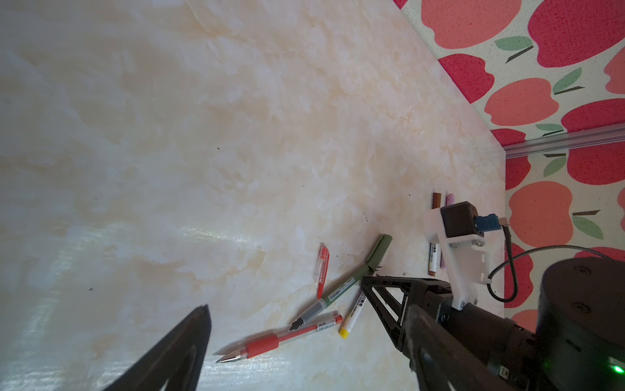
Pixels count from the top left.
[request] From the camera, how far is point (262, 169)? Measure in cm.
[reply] In camera coordinates, point (262, 169) has a depth of 21.9 cm.
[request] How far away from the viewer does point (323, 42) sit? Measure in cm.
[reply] The picture puts point (323, 42) at a depth of 27.9 cm.
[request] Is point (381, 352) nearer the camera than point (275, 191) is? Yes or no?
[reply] no
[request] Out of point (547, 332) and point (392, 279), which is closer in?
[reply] Looking at point (547, 332) and point (392, 279), what sits nearer the lens is point (547, 332).
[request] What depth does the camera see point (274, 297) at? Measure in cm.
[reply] Relative to the camera, point (274, 297) sits at a depth of 21.6 cm.
